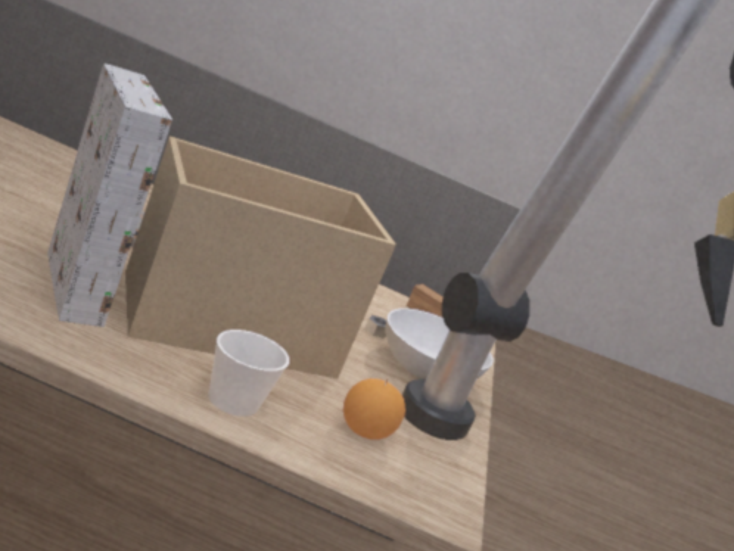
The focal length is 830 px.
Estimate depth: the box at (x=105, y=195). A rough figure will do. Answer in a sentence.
The camera is 101cm from the box at (x=105, y=195).
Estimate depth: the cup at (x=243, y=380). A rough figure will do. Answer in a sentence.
The camera is 99cm from the cup at (x=243, y=380).
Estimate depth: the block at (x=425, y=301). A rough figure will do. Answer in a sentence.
The camera is 157cm from the block at (x=425, y=301).
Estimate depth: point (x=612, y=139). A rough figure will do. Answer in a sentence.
The camera is 99cm from point (x=612, y=139).
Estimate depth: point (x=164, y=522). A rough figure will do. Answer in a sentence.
The camera is 173cm from point (x=164, y=522).
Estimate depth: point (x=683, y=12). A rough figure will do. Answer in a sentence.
The camera is 91cm from point (x=683, y=12).
